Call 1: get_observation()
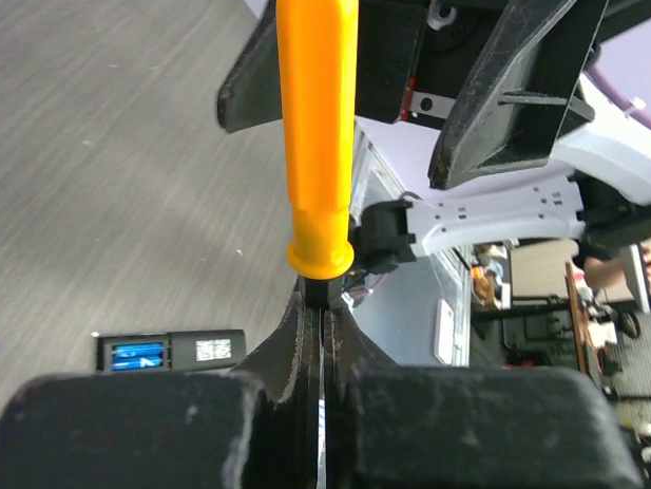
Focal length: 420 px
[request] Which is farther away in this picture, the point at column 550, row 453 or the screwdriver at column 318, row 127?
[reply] The screwdriver at column 318, row 127.
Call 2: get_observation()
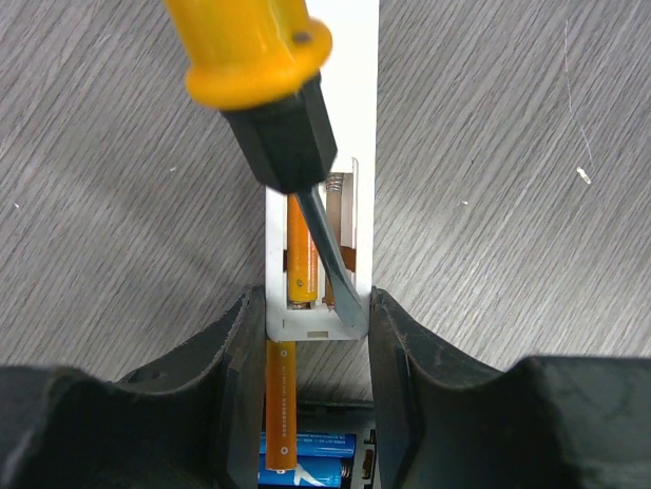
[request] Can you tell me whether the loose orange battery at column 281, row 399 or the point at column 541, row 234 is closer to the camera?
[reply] The loose orange battery at column 281, row 399.
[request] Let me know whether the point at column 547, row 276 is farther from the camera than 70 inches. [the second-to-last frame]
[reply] Yep.
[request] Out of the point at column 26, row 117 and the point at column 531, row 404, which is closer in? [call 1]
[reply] The point at column 531, row 404.
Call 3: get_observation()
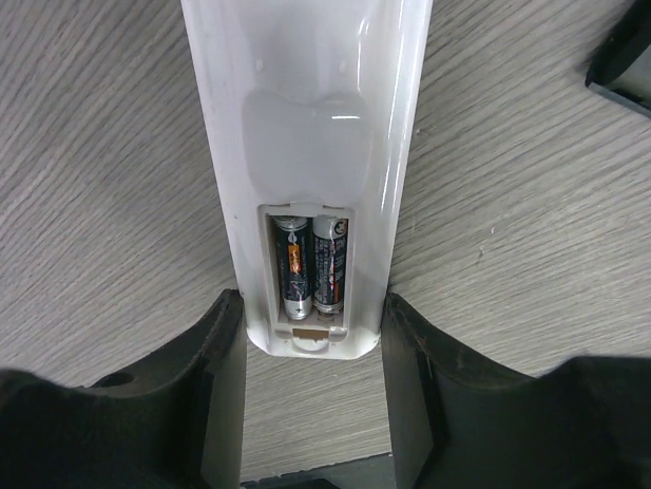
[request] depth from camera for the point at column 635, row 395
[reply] Approx. 1.3 inches.
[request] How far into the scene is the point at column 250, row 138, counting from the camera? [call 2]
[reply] Approx. 2.2 inches.
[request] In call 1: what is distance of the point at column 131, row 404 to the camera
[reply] Approx. 1.3 inches.
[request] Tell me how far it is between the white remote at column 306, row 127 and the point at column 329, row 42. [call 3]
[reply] Approx. 0.7 inches.
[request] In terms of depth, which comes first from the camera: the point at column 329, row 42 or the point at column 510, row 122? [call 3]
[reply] The point at column 329, row 42.
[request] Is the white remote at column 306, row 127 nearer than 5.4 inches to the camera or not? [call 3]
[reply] Yep.
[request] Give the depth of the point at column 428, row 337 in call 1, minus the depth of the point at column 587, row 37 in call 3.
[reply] 29.9 inches.
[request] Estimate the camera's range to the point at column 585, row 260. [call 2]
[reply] Approx. 6.8 inches.
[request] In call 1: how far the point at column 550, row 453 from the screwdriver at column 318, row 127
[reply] Approx. 2.9 inches.
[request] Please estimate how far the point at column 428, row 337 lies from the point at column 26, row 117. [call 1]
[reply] Approx. 29.4 inches.
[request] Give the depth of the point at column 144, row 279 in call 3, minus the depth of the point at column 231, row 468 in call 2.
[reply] 3.3 inches.
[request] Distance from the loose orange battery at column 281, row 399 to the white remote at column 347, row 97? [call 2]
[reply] Approx. 4.0 inches.
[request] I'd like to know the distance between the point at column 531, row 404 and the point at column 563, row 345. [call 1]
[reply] Approx. 161.3 inches.
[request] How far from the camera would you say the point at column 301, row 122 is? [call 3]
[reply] Approx. 3.6 inches.
